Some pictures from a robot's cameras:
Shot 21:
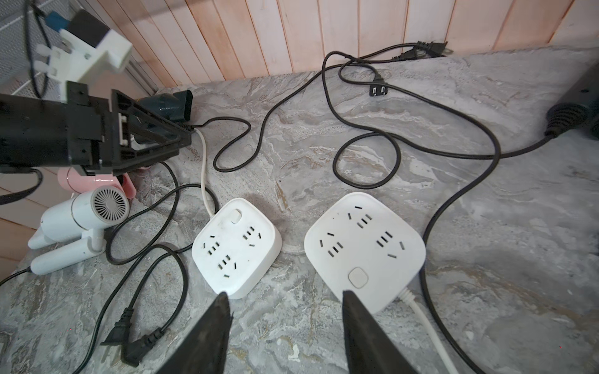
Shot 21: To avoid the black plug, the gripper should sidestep right.
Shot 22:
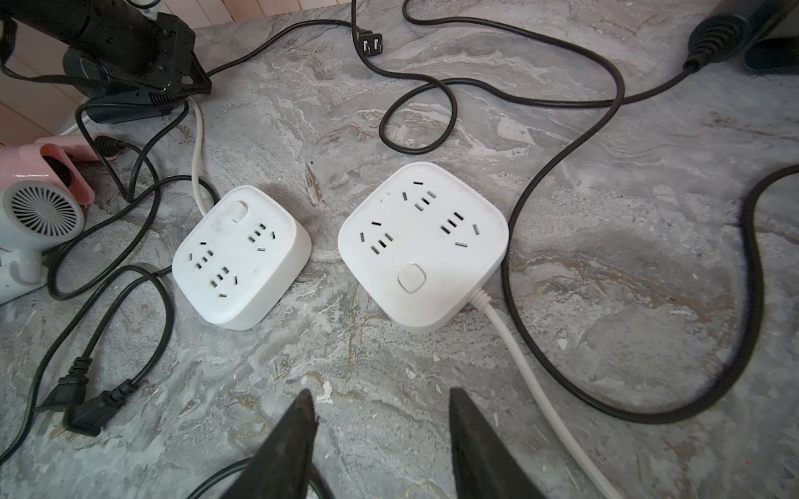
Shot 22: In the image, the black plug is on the left.
